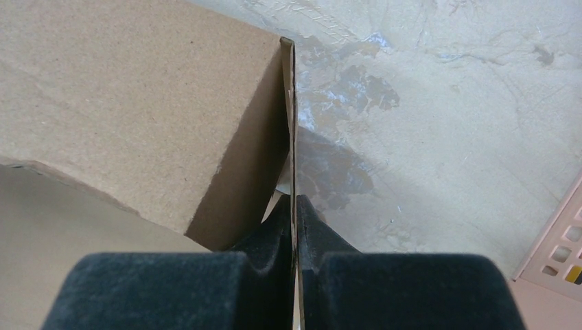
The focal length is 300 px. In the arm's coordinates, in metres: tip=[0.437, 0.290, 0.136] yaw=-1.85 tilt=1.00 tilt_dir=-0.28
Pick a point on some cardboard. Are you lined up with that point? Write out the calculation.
Cardboard: pixel (142, 94)
Going straight down, the gripper lands at: (294, 200)
Offset right in the image ~ -0.045 m
Offset up in the image ~ 0.032 m
Image right, in the arm's axes = (cos(yaw), sin(yaw)) = (cos(-1.85), sin(-1.85)) = (-0.276, -0.961)
Image up, in the arm's axes = (-sin(yaw), cos(yaw)) = (0.961, -0.276)
Move = offset right * image right + offset up * image up = -0.045 * (-0.276, -0.961) + 0.032 * (0.961, -0.276) = (0.043, 0.034) m
Goal = tip + move = (0.437, 0.290) + (0.043, 0.034) = (0.480, 0.324) m
Distance to move = sqrt(0.043**2 + 0.034**2) = 0.055 m
Lined up (within 0.02 m)? 0.055 >= 0.02, so no
